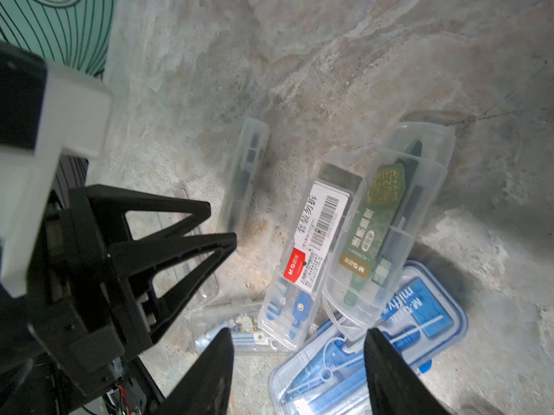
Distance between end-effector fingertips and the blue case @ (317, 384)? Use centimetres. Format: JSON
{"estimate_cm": 11.3}
